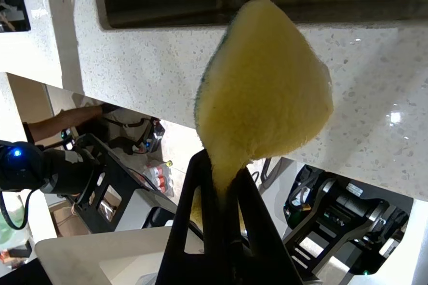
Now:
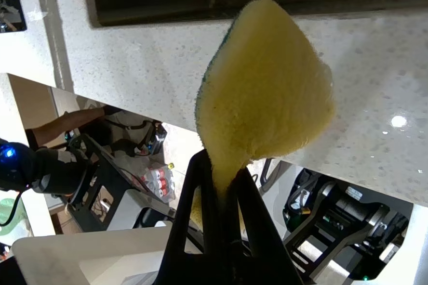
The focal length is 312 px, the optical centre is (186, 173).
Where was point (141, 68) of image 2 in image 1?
[155, 70]
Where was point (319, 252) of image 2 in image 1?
[320, 248]
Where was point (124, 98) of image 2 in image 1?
[136, 100]
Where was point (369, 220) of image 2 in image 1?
[370, 216]
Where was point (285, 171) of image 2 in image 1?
[286, 168]
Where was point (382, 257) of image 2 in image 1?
[382, 252]
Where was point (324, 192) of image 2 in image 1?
[325, 189]
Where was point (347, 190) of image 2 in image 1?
[348, 187]
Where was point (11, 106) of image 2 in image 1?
[10, 106]
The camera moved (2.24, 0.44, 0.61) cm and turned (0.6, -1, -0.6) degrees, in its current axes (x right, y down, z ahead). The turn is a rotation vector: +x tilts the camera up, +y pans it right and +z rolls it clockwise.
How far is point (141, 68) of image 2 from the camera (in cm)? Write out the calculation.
Match in image 1: (155, 70)
Lens distortion: small
Without the rotation = (155, 70) rotated by (-0.6, 1, 0.6) degrees = (162, 73)
Disparity in x = 162 − 141 = 21 px
Pixels from centre = 162 − 186 = -24 px
Depth = (focal length × move right − pixels from centre × move ahead) / disparity = (312 × 2.24 − (-24) × 0.61) / 21 = (698.88 − (-14.64)) / 21 = 713.52 / 21 = 34.0 cm
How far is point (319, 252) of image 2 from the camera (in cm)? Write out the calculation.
Match in image 1: (320, 248)
Lens distortion: small
Without the rotation = (320, 248) rotated by (-0.6, 1, 0.6) degrees = (326, 254)
Disparity in x = 326 − 319 = 7 px, too small to triangulate
Estimated depth ≈ 87.0 cm
